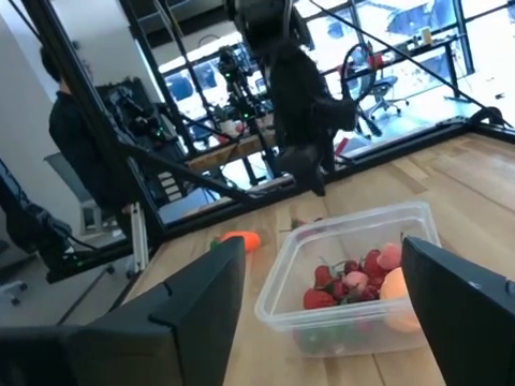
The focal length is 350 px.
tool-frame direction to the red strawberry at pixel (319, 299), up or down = down
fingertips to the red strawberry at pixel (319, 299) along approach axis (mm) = 195
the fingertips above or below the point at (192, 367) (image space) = above
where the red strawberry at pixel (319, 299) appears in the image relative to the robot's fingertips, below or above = below
